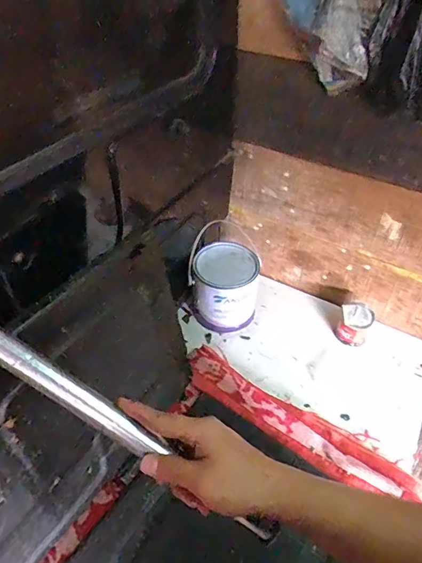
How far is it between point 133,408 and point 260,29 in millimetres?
682

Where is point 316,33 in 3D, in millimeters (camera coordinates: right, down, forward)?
(161, -379, 624)

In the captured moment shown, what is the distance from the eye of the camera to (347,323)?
92.2 cm

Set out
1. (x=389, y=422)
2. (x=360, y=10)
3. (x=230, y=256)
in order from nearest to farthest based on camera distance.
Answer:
1. (x=360, y=10)
2. (x=389, y=422)
3. (x=230, y=256)

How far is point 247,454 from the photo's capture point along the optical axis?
0.385m

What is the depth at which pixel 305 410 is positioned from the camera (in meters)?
0.844

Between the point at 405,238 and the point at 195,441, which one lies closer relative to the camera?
the point at 195,441

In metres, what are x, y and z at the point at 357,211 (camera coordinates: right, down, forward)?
(0.296, -0.142, 0.850)

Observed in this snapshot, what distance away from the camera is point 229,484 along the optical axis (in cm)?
36.8

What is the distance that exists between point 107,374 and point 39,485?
0.187 metres

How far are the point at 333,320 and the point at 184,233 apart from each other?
41.1 cm

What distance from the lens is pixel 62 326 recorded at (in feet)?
2.299

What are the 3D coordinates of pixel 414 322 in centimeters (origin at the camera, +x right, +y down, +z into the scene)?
(45.0, 9.0, 95.2)

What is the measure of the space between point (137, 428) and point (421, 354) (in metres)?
0.758

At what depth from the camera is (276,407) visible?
0.812m

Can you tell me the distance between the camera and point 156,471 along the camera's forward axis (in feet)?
1.243

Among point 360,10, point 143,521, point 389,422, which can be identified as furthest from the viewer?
point 389,422

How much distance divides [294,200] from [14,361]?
69.0 centimetres

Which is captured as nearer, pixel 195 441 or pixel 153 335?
pixel 195 441

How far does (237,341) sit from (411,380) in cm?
36.6

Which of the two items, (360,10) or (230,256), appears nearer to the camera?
(360,10)

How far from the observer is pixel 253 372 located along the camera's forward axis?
35.87 inches

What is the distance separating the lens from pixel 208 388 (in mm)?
830
